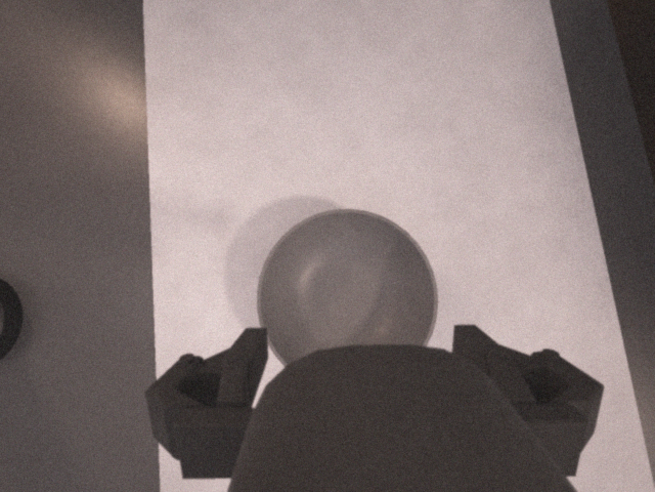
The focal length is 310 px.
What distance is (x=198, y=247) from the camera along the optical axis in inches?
11.80

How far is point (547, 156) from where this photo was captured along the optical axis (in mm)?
305

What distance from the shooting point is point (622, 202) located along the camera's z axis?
11.75 inches

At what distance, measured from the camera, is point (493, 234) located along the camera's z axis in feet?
0.97

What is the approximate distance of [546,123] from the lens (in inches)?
12.17

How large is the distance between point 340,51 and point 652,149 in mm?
522

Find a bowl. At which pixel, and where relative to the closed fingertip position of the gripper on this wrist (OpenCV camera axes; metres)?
(345, 286), offset (0.004, 0.000, 0.166)

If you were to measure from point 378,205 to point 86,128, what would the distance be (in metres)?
0.31

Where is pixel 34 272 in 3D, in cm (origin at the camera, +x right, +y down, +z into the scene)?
(-28.3, 2.5, 30.0)

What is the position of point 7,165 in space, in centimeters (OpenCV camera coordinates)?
(-32.3, -8.1, 31.4)

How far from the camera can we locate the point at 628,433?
0.27 metres

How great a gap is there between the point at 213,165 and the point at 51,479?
318 millimetres

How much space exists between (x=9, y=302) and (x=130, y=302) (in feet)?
0.35

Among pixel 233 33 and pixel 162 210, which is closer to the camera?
pixel 162 210

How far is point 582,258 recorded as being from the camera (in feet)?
0.96

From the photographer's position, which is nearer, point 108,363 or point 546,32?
point 108,363

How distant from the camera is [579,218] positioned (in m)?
0.30

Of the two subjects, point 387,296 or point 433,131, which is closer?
point 387,296
